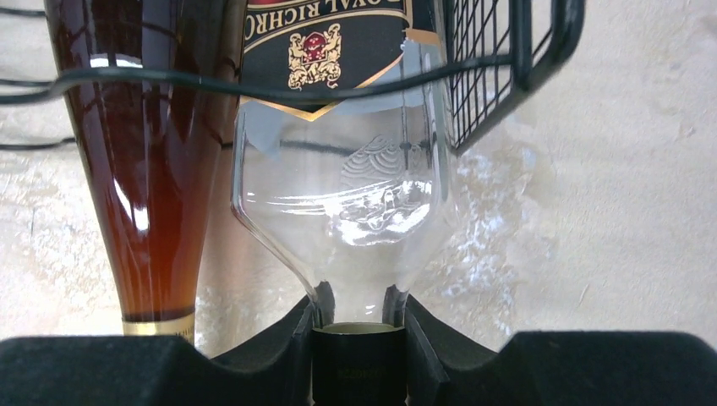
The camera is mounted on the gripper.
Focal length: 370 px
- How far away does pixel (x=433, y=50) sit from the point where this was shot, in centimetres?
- I'd estimate 12.3 cm.
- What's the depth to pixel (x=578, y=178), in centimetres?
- That's 19.7 cm.
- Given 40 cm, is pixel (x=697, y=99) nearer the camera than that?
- Yes
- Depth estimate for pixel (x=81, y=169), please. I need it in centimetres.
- Approximately 21.1 cm.
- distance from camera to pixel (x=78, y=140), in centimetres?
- That's 15.3 cm.
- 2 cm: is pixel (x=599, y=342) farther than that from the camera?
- Yes
